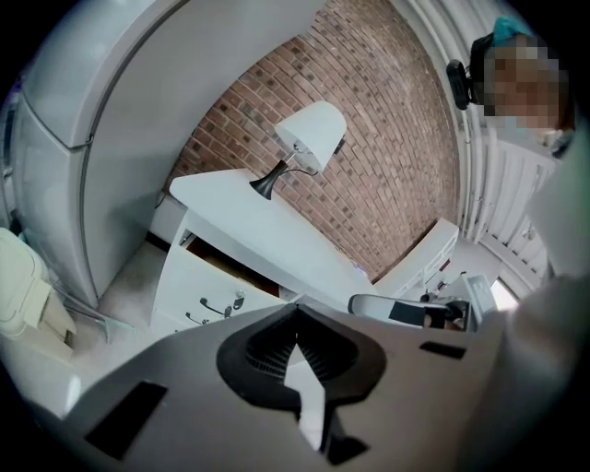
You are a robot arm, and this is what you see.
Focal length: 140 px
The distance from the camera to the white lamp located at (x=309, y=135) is 0.338 metres.
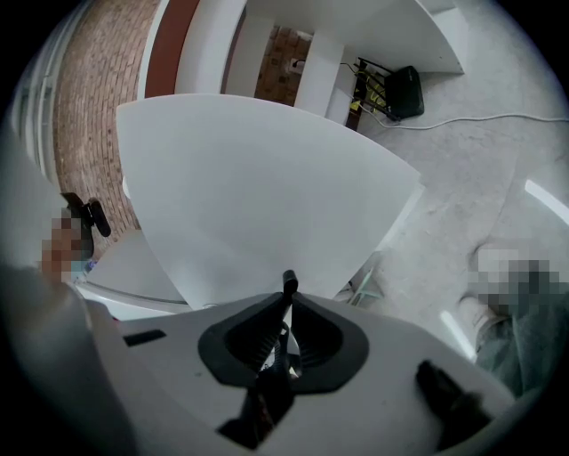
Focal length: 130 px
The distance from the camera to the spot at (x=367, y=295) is 0.568 metres.
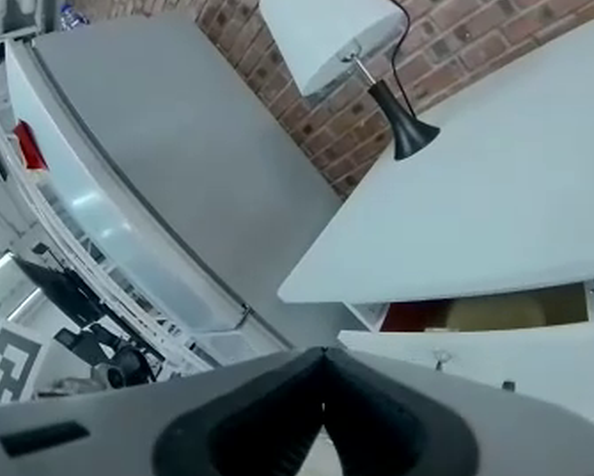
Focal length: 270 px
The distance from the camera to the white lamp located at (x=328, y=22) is 0.306 metres.
